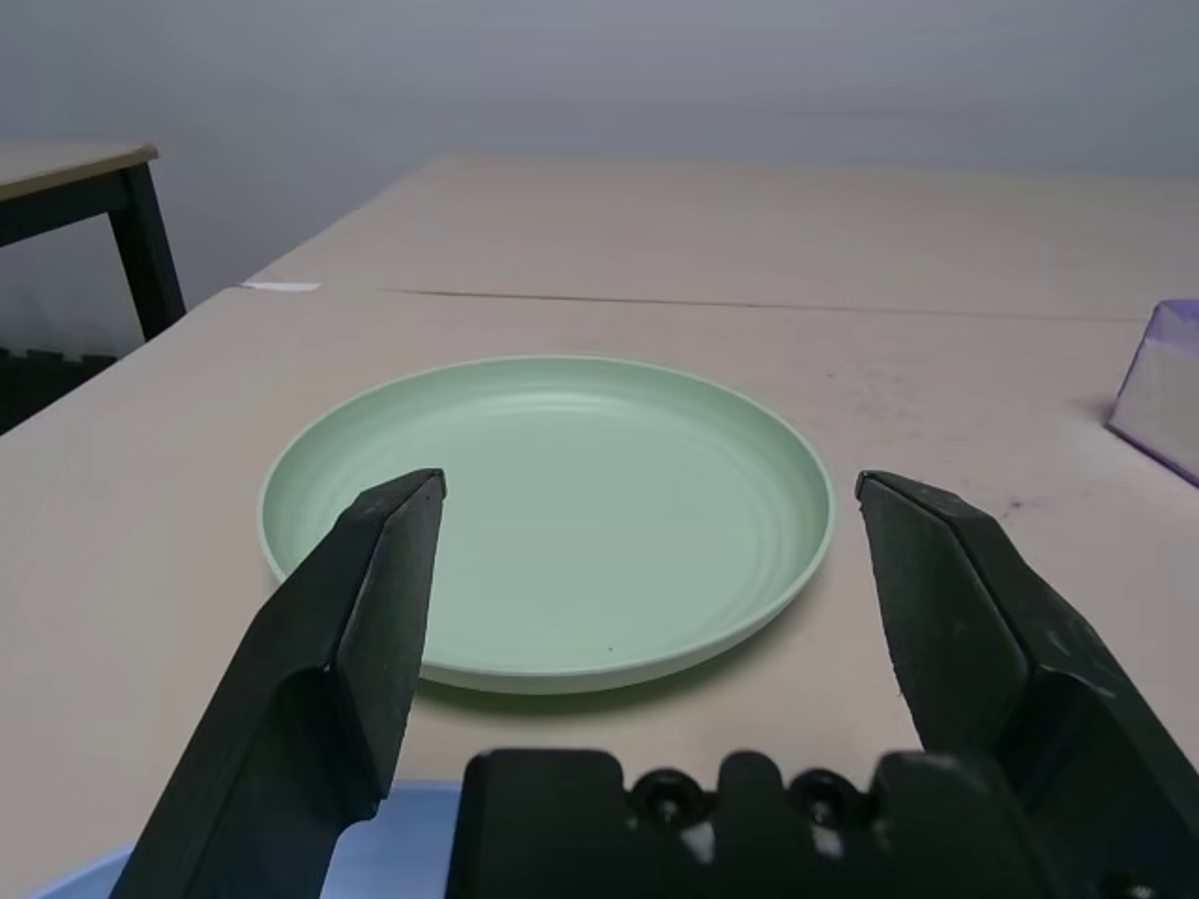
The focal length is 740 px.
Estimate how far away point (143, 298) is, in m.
1.078
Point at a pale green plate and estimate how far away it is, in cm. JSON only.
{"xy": [639, 515], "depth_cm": 26.6}
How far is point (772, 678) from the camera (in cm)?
20.9
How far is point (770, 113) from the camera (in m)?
1.055
